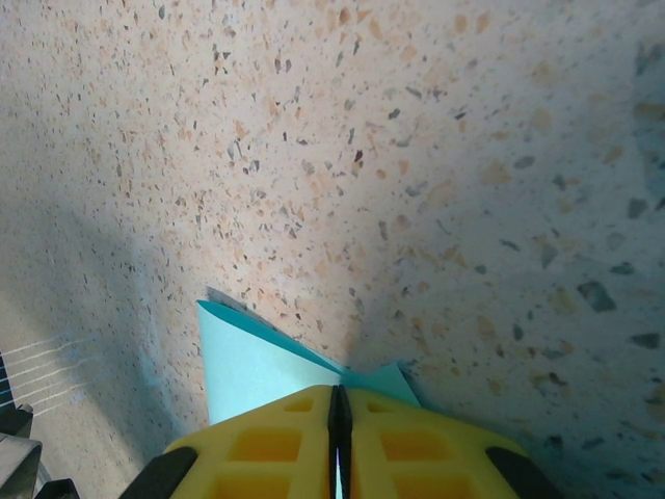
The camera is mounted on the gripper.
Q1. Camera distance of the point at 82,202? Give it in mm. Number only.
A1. 184

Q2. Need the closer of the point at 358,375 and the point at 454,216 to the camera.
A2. point at 454,216

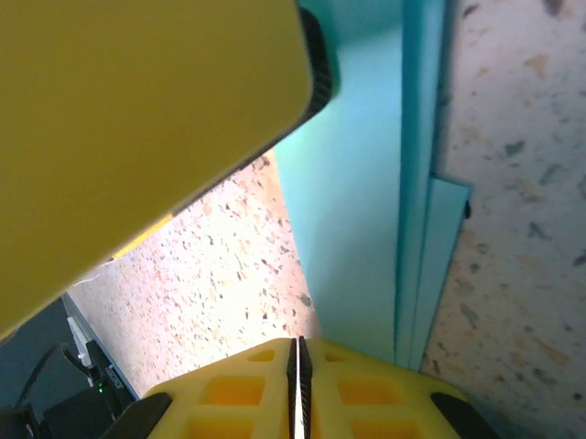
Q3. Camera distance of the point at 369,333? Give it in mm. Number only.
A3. 76

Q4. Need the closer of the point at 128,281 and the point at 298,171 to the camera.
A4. point at 298,171

